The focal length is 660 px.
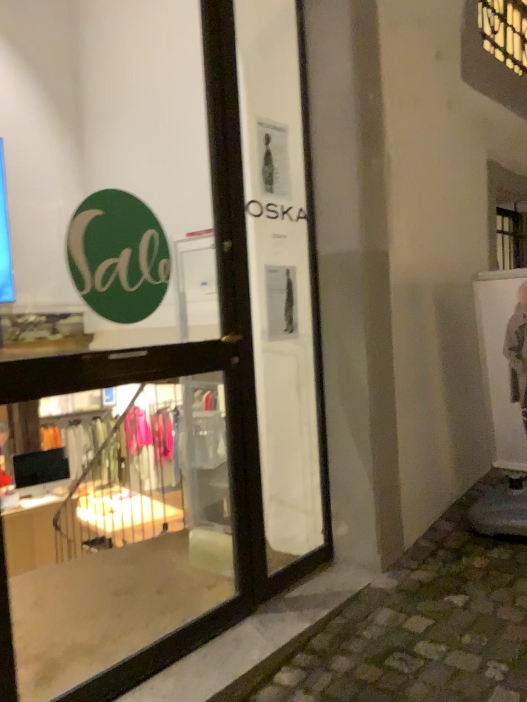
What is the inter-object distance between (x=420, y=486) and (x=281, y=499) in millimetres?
639

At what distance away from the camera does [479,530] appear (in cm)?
288

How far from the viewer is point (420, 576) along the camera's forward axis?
2598mm

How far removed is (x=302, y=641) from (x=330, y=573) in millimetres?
449

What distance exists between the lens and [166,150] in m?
4.02

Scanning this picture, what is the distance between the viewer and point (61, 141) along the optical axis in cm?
473

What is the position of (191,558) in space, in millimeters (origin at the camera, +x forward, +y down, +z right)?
(2943, 922, -320)

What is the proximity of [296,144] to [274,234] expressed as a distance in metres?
0.40

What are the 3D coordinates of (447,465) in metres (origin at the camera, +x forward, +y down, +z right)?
(3.28, 0.56, 0.91)

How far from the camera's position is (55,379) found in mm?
1770

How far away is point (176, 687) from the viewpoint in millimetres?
1906

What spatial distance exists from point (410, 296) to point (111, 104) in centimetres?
268

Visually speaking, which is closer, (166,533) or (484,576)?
(484,576)

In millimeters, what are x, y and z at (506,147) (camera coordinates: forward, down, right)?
(3987, -1221, 1459)

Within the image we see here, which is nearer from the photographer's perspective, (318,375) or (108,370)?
(108,370)

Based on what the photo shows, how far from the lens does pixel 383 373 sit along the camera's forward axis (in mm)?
2752

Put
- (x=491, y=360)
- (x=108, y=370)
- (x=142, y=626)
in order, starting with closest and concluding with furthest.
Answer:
1. (x=108, y=370)
2. (x=142, y=626)
3. (x=491, y=360)

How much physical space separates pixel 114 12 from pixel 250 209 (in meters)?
2.31

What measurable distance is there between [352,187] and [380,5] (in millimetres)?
797

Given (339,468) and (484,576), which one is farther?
(339,468)

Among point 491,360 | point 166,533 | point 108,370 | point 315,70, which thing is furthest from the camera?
point 166,533

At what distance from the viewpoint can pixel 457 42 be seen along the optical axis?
337 cm

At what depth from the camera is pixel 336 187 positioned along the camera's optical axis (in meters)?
2.65
